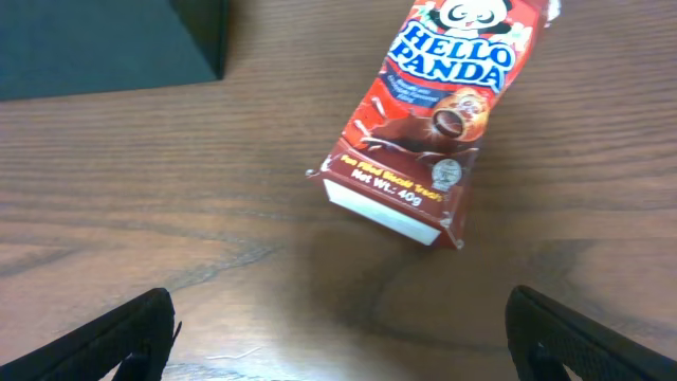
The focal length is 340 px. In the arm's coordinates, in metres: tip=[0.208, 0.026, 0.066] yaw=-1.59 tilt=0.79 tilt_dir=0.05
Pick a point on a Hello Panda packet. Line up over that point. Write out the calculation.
Hello Panda packet: at (394, 174)
Where the gripper would land: (346, 316)
Gap right in the picture ~ 0.022 m
Gap up in the picture ~ 0.054 m
Picture right, in the arm's axes = (cos(yaw), sin(yaw)) = (cos(-1.59), sin(-1.59)) = (-0.019, -1.000)
Picture up, in the arm's axes = (-sin(yaw), cos(yaw)) = (1.000, -0.019)
Move = gap right * picture right + gap up * picture up = 0.022 * (-0.019, -1.000) + 0.054 * (1.000, -0.019) = (0.054, -0.023) m
Target = tip + move = (0.208, 0.026) + (0.054, -0.023) = (0.262, 0.003) m
Distance to move = sqrt(0.054**2 + (-0.023)**2) = 0.059 m
Lined up before the move (within 0.02 m)? 0.059 >= 0.02, so no
